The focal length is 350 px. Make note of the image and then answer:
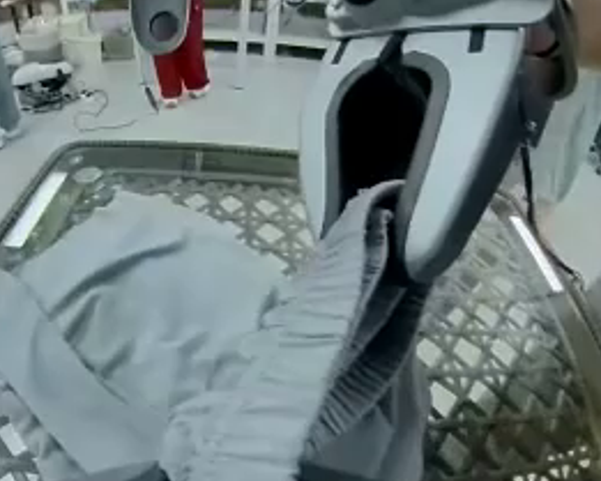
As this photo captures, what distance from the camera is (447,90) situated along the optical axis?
13.0 centimetres

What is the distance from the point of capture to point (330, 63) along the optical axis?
174 mm

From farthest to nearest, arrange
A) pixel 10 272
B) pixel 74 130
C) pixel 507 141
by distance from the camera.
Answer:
pixel 74 130 → pixel 10 272 → pixel 507 141

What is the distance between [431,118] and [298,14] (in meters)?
3.668

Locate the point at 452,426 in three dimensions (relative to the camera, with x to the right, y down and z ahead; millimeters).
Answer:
(107, 118, 213)

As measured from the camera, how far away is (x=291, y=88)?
2.756m

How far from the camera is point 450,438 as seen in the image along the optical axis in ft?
0.677

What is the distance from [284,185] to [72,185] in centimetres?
22.9

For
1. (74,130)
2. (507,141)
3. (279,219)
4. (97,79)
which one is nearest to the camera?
(507,141)

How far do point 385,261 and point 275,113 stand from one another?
91.30 inches

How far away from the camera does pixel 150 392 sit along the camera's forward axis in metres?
0.176

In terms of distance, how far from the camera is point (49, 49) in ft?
7.386

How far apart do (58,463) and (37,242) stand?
8.04 inches

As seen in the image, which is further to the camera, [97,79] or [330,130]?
[97,79]

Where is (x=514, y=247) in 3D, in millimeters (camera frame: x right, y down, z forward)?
(264, 2, 421)

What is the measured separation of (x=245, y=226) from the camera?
310 mm

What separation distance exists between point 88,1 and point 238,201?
3827mm

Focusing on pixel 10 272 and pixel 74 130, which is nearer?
pixel 10 272

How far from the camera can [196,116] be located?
2.074 metres

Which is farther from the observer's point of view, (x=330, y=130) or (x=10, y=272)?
(x=10, y=272)

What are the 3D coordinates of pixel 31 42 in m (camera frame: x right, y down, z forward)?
(-2.051, -1.746, 2.145)

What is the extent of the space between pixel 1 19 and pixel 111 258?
470.2 cm

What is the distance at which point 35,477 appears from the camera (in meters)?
0.121
